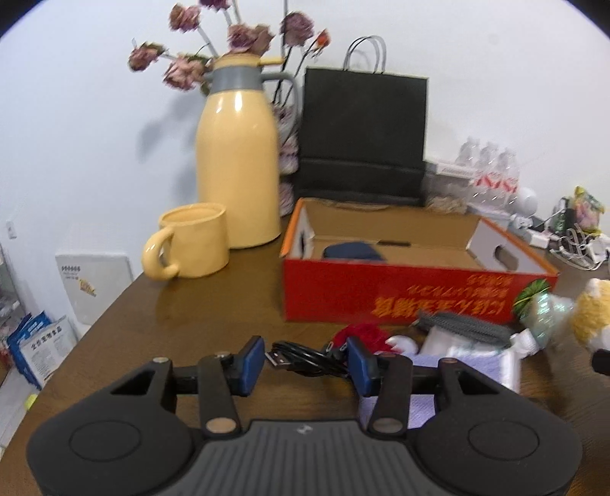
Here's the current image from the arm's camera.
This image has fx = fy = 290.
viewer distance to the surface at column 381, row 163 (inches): 21
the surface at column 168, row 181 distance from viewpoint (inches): 26
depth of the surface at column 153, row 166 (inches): 26
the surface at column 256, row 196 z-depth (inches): 17
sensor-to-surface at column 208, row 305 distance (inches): 12
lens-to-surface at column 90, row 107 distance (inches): 22
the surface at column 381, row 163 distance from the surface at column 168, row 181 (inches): 21
